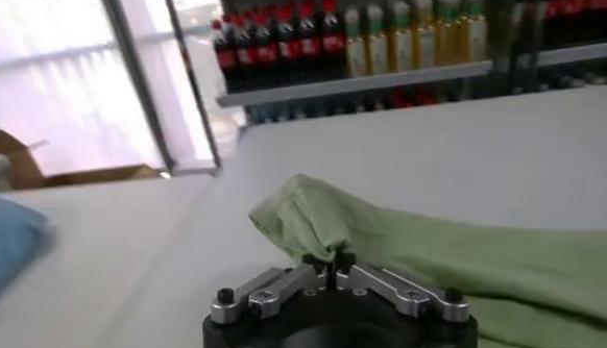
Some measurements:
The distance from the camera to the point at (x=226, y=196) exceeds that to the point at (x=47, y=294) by 11.0cm.
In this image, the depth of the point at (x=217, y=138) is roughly 185.8cm.
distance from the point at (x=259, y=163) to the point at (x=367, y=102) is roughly 88.3cm
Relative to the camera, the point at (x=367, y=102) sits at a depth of 131.4cm.
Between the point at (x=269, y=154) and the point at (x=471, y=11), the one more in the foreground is the point at (x=269, y=154).
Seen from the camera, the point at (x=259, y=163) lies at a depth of 53.0cm.
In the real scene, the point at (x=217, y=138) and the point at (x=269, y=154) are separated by 138.0cm, point to point.
